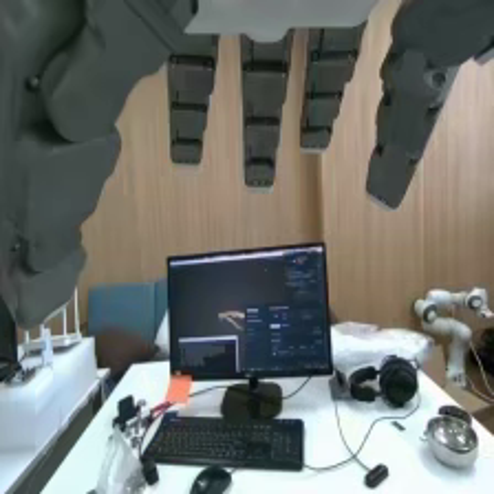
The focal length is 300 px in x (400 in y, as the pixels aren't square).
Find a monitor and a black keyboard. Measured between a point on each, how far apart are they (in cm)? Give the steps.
Monitor: pixel (250, 314), depth ≈ 100.4 cm
Black keyboard: pixel (226, 442), depth ≈ 84.7 cm
Gap across the image ≈ 25.5 cm
Depth gap = 100.4 - 84.7 = 15.7 cm
Total distance = √(gap across the image² + depth gap²) = √(25.5² + 15.7²) = 29.9 cm
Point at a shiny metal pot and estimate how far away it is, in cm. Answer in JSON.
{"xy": [453, 439], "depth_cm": 74.0}
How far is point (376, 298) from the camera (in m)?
2.51
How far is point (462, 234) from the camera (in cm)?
260.9
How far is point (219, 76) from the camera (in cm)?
262.1
